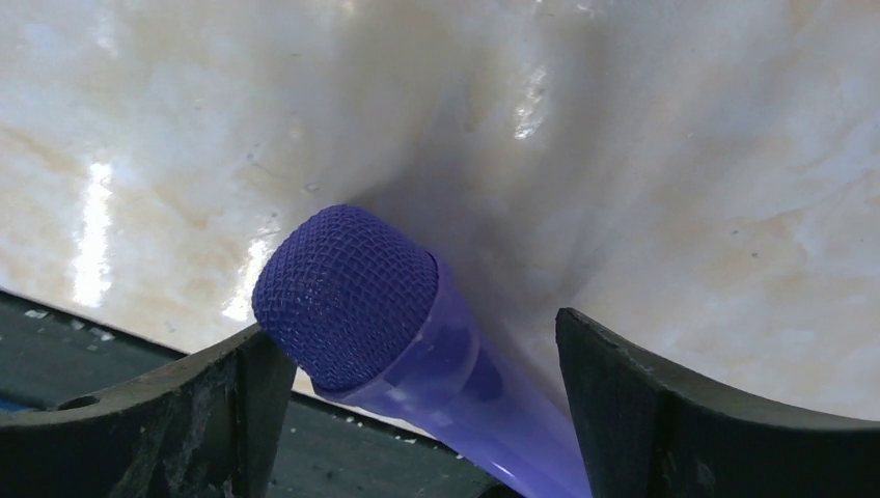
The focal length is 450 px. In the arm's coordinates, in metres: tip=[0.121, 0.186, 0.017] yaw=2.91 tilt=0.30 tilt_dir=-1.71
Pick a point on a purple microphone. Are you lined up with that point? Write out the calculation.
Purple microphone: pixel (361, 310)
Where the gripper would land: (428, 313)
Gap right in the image ≈ -0.015 m
Gap up in the image ≈ 0.027 m
Image right, in the arm's axes = (cos(yaw), sin(yaw)) = (cos(2.91), sin(2.91)) = (-0.973, 0.230)
Image up, in the arm's axes = (-sin(yaw), cos(yaw)) = (-0.230, -0.973)
Move = gap right × image right + gap up × image up = -0.015 × (-0.973, 0.230) + 0.027 × (-0.230, -0.973) = (0.008, -0.030) m
Target = tip + move = (0.121, 0.186) + (0.008, -0.030) = (0.129, 0.156) m
Length of the move = √(0.008² + (-0.030)²) = 0.031 m
Lined up (within 0.02 m)? 0.031 ≥ 0.02, so no
